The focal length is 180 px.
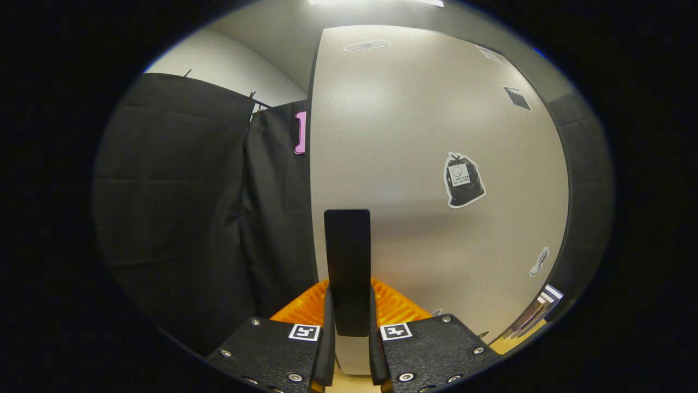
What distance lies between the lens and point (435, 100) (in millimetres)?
116

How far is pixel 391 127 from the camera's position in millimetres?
125

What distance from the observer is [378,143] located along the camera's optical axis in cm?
12.8

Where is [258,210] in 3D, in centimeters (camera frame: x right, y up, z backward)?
(-48.8, -4.0, -82.5)

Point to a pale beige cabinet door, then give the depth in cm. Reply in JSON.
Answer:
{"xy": [426, 136], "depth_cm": 12.2}

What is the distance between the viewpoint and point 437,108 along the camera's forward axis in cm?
11.7

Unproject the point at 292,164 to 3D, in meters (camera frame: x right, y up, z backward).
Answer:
(-0.328, 0.239, -0.896)

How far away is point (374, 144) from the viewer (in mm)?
128

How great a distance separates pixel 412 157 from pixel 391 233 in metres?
0.068

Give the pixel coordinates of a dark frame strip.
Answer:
[586,207]

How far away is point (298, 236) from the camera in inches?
32.17

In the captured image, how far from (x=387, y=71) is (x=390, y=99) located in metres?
0.041

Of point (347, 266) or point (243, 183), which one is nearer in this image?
point (347, 266)

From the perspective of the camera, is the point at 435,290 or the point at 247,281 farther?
the point at 247,281

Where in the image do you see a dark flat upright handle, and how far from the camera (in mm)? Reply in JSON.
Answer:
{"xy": [347, 256], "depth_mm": 117}

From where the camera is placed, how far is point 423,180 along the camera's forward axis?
4.95 inches

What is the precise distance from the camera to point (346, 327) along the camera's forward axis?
4.63 inches

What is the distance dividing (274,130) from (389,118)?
1048 millimetres

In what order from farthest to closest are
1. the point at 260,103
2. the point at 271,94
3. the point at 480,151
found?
the point at 271,94 → the point at 260,103 → the point at 480,151

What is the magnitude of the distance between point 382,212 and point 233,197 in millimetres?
925
